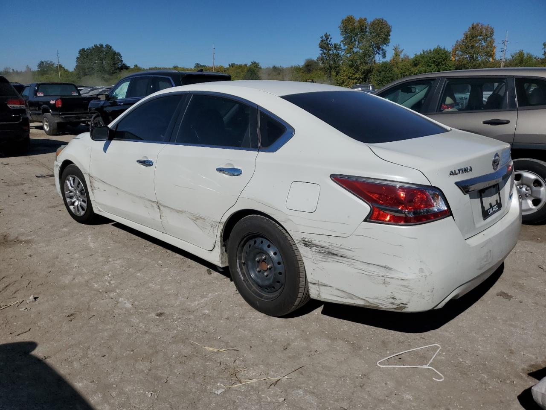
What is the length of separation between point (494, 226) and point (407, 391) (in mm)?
1257

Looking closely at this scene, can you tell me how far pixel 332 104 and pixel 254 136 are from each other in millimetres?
665

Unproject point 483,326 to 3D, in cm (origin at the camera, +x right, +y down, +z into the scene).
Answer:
(150, 86, 321)

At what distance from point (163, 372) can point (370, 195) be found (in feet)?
5.41

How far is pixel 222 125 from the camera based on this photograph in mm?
3627

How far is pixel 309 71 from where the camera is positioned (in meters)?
74.9

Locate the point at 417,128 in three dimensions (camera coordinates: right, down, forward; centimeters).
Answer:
(112, -59, 350)

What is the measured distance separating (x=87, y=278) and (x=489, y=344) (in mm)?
3282

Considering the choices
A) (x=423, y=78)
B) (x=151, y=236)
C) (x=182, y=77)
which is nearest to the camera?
(x=151, y=236)

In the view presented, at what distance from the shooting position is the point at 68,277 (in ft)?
13.3

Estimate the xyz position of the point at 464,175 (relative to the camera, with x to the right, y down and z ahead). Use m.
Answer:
(1.17, -0.18, 2.76)

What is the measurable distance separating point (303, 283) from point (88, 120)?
12.9 meters

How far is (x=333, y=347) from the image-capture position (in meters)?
2.99

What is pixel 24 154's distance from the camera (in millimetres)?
11156

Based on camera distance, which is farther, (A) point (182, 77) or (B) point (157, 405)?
(A) point (182, 77)

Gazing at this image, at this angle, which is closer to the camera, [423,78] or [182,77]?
[423,78]

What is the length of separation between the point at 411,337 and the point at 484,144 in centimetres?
146

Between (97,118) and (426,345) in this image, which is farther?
(97,118)

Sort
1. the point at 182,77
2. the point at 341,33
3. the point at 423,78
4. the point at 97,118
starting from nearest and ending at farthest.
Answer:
1. the point at 423,78
2. the point at 182,77
3. the point at 97,118
4. the point at 341,33

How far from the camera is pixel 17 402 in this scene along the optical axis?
2492 mm

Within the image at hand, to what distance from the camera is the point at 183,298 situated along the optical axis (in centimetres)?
367

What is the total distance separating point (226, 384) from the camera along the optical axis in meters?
2.64

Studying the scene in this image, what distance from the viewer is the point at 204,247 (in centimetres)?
367
